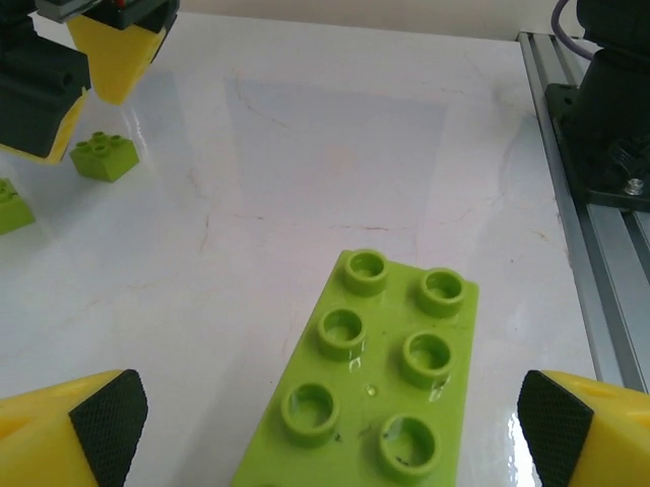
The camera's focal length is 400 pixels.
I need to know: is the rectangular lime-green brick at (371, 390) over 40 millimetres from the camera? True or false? true
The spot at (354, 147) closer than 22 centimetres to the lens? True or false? false
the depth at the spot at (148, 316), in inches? approx. 8.2 inches
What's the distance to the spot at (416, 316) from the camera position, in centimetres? approx. 8.3 centimetres
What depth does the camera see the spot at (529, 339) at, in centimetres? approx. 20.0 centimetres
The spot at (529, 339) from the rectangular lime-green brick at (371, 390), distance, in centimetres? approx. 16.2 centimetres
